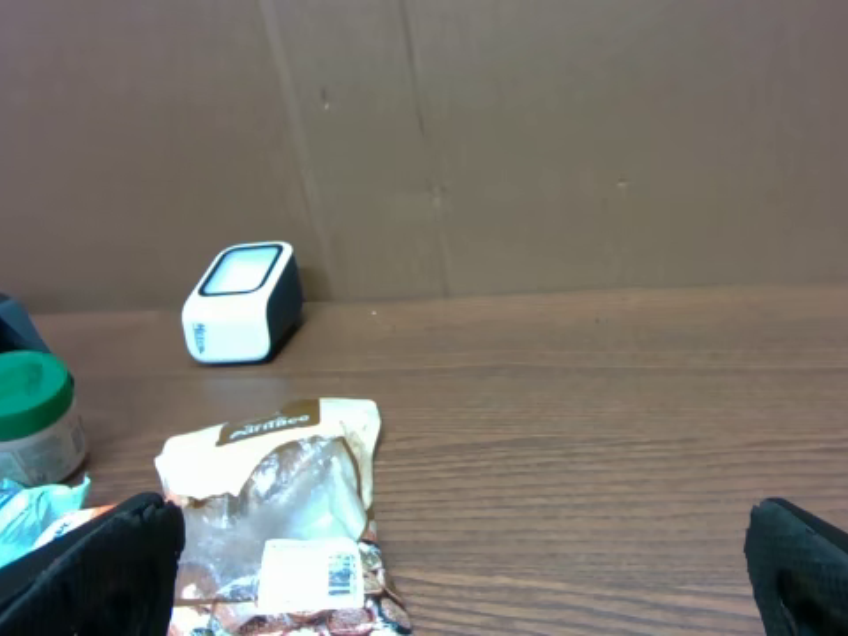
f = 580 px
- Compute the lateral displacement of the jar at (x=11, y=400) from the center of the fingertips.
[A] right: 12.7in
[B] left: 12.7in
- [B]
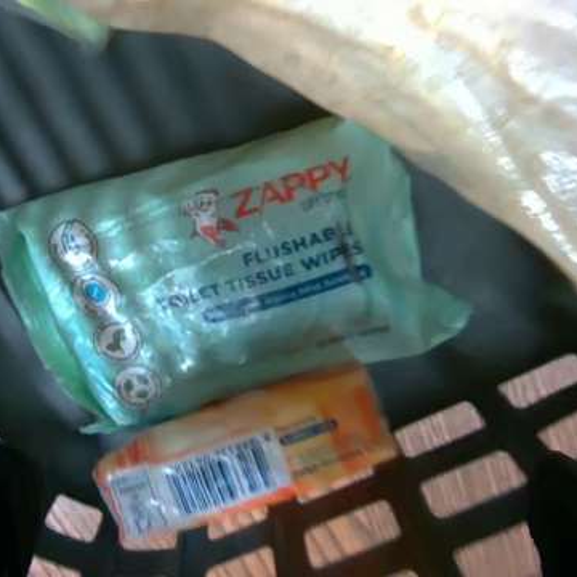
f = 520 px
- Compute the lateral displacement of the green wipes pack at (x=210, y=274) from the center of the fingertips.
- left: 0.7in
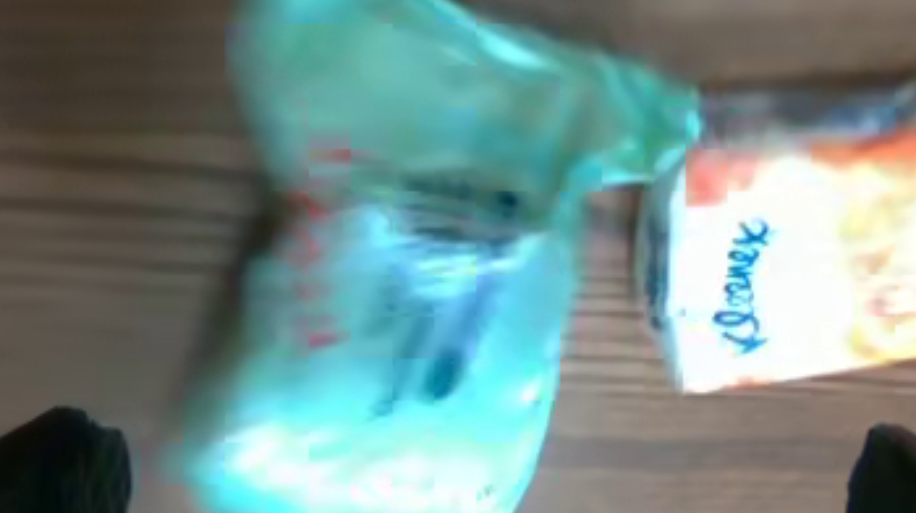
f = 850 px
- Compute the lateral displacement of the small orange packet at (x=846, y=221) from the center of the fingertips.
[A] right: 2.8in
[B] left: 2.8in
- [A]
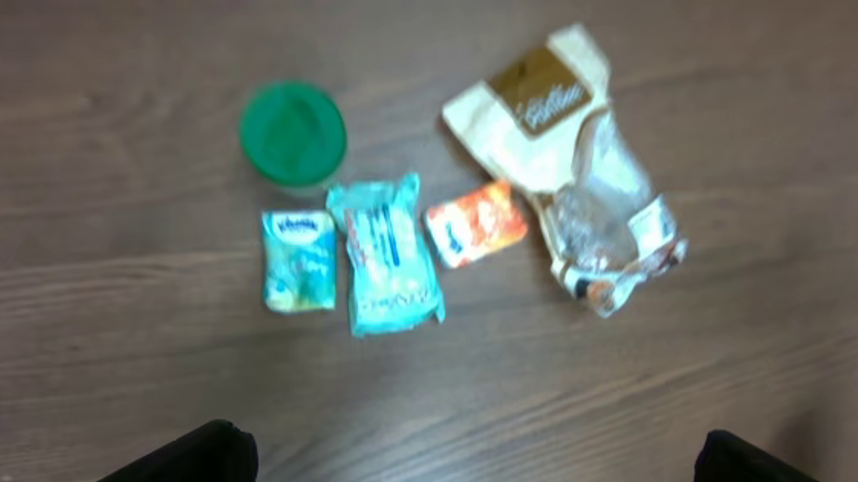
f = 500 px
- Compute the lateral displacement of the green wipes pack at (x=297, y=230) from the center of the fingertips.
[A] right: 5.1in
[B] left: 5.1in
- [B]
